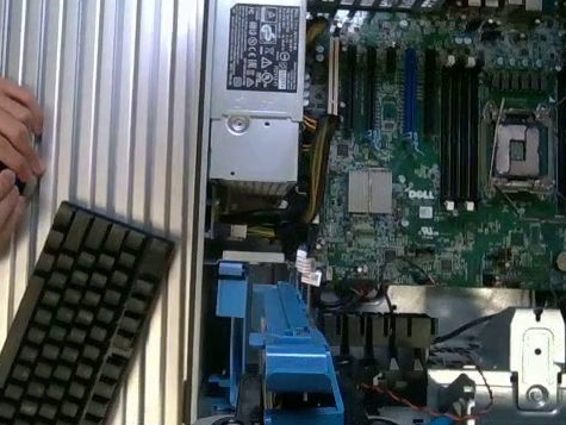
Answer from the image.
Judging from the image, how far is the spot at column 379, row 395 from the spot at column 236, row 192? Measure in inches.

around 8.3 inches

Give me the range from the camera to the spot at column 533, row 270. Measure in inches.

around 19.6 inches

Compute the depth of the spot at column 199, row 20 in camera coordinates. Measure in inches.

around 19.7 inches

